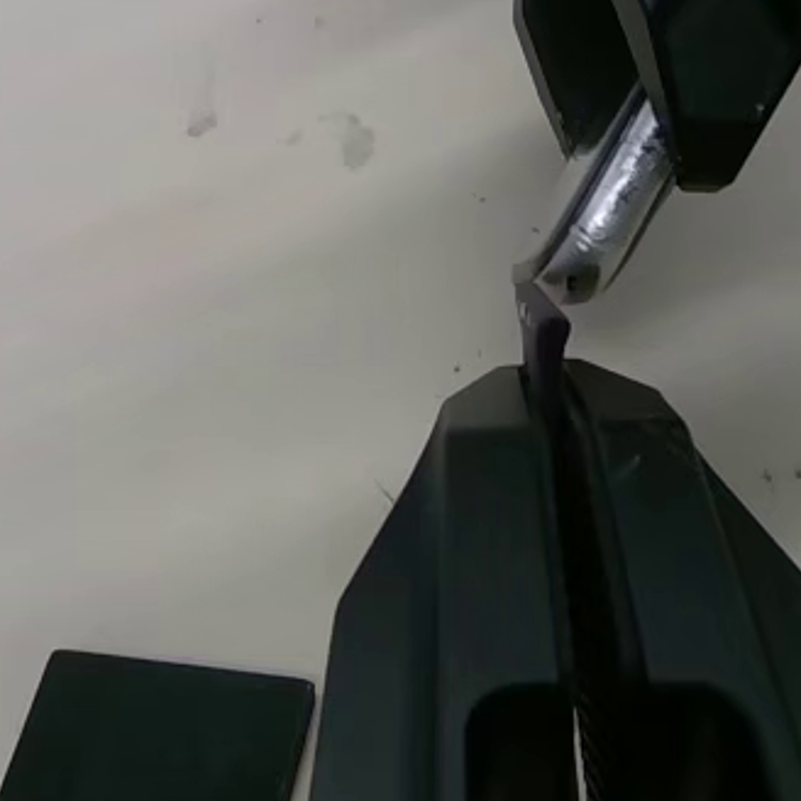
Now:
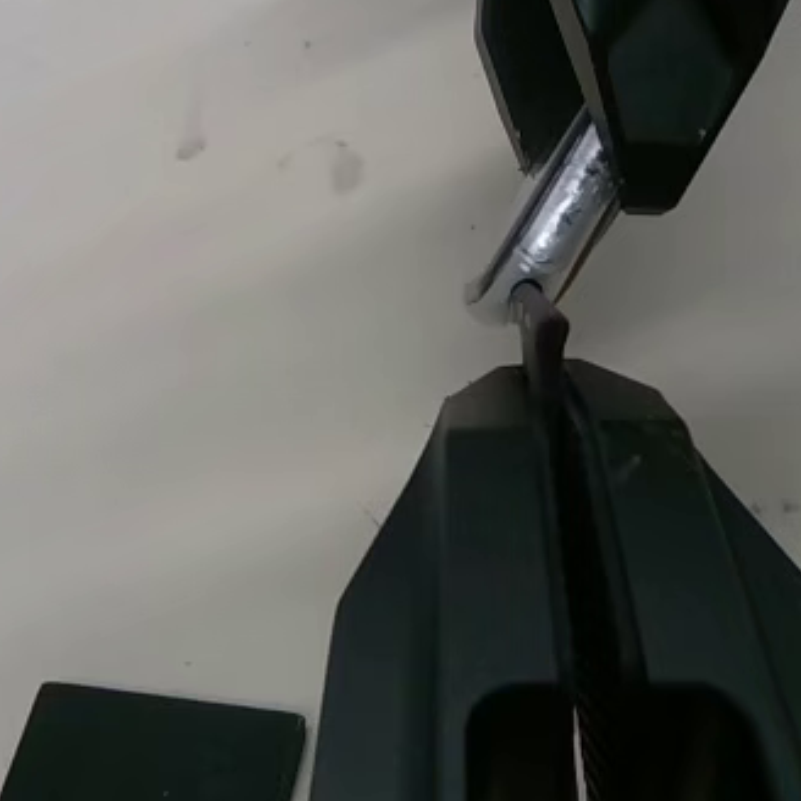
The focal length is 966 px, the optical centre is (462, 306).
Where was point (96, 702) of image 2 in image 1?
[107, 672]
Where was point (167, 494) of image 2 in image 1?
[177, 467]
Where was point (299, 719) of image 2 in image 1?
[308, 686]
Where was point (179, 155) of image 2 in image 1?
[189, 132]
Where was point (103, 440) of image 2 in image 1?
[114, 415]
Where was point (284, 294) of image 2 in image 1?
[295, 269]
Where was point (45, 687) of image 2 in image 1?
[56, 655]
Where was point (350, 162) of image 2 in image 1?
[361, 137]
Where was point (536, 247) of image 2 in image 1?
moved
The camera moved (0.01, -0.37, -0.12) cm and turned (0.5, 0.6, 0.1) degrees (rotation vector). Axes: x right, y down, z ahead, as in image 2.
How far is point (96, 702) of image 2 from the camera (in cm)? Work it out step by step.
Match in image 1: (107, 672)
Lens distortion: small
Without the rotation = (107, 672) rotated by (-0.5, -0.6, -0.1) degrees = (95, 684)
Parallax in y = 684 − 702 = -18 px
Pixels from centre = 684 − 306 = 378 px
Depth = (focal length × move down − pixels from centre × move ahead) / parallax = (966 × (-0.37) − 378 × (-0.12)) / (-18) = (-357.42 − (-45.36)) / (-18) = -312.06 / (-18) = 17.3 cm
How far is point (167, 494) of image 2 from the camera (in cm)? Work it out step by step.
Match in image 1: (177, 467)
Lens distortion: small
Without the rotation = (177, 467) rotated by (-0.5, -0.6, -0.1) degrees = (166, 477)
Parallax in y = 477 − 494 = -17 px
Pixels from centre = 477 − 306 = 171 px
Depth = (focal length × move down − pixels from centre × move ahead) / parallax = (966 × (-0.37) − 171 × (-0.12)) / (-17) = (-357.42 − (-20.52)) / (-17) = -336.9 / (-17) = 19.8 cm
